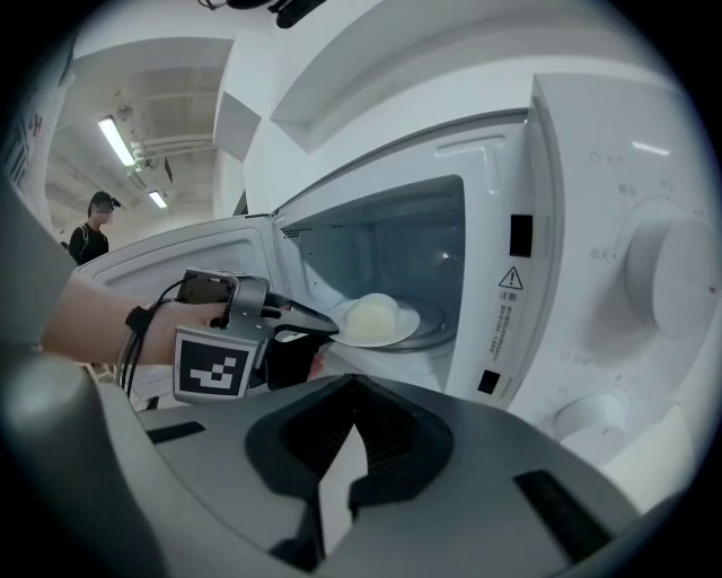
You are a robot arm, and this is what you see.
**Question:** What is the depth separation between the surface at <466, 276> and the surface at <284, 167>, the farther of the two in cm?
**Answer:** About 43.1 cm further away.

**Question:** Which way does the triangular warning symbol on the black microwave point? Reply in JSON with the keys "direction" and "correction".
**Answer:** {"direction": "up", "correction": "The microwave is white, not black."}

**Question:** Tell me which of the surface at <504, 392> and the plate at pixel <407, 323> sits nearer to the lens.
**Answer:** Going with the surface at <504, 392>.

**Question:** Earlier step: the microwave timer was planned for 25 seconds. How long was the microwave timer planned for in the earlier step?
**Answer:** 25 seconds

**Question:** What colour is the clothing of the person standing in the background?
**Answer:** The person in the background is wearing black.

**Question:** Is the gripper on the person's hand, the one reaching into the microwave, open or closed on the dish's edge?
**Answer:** Closed on the edge

**Question:** Please give distance of the plate at pixel <407, 323> from the surface at <448, 340>. Answer in cm.
**Answer:** About 5.9 cm, straight-line.

